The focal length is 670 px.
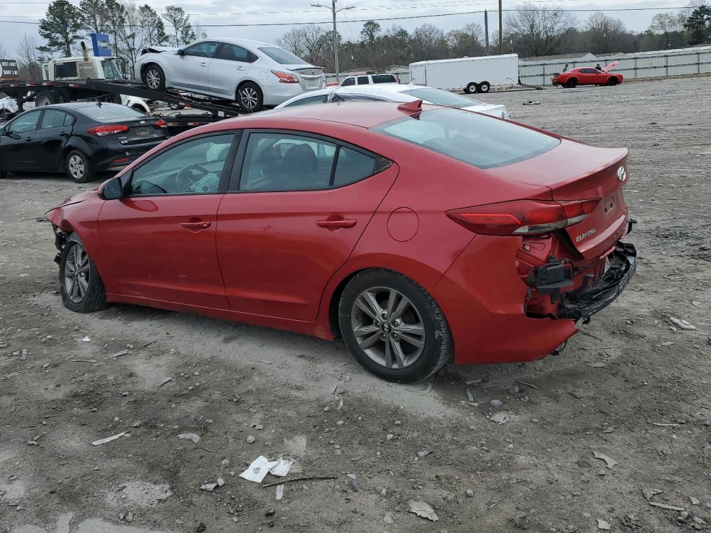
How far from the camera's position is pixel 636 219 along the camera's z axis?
7.57 meters

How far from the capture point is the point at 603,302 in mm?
3785

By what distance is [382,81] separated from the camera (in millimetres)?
35089

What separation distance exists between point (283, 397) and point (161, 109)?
25203 mm

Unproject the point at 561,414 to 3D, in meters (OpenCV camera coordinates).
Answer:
(1.12, 0.80, 3.70)

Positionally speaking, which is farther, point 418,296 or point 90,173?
point 90,173

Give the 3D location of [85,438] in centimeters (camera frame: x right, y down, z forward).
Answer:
(-152, 97, 377)

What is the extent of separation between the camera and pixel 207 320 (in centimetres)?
544

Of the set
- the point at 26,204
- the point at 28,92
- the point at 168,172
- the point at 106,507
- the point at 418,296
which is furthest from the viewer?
the point at 28,92

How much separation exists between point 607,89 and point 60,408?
38681 millimetres

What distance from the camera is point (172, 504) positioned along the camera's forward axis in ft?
10.3

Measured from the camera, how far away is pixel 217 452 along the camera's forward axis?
140 inches

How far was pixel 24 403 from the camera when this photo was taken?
13.8 ft

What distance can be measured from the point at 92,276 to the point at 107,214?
64cm

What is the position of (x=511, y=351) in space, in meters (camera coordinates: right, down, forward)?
(0.84, 0.46, 3.67)

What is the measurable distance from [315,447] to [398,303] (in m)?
0.93

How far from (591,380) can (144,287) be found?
3274 mm

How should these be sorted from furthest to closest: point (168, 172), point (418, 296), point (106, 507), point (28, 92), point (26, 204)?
point (28, 92), point (26, 204), point (168, 172), point (418, 296), point (106, 507)

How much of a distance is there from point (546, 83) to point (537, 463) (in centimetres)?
5636

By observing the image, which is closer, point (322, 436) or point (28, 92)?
point (322, 436)

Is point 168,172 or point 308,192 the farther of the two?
point 168,172

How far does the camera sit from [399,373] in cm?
401

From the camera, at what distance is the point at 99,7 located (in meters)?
75.6
